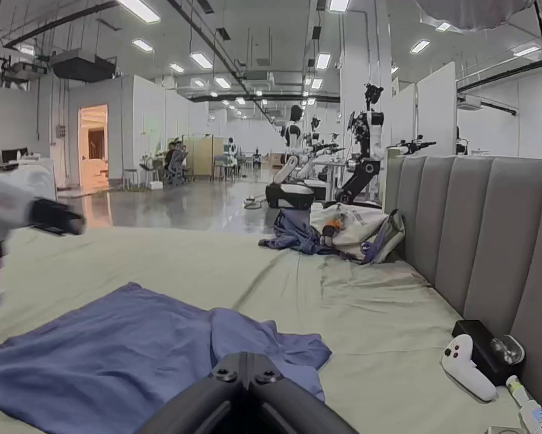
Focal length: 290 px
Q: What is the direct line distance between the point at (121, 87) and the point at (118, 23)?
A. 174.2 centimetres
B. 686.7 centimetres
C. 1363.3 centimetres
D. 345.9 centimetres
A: A.
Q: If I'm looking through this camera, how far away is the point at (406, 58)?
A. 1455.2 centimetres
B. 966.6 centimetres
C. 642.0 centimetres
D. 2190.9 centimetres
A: C.
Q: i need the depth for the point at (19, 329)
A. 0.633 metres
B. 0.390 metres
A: B.
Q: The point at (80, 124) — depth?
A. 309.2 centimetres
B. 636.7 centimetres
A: B.
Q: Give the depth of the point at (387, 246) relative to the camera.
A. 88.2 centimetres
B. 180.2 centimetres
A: A.
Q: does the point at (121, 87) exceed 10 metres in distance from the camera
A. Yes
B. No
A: B.
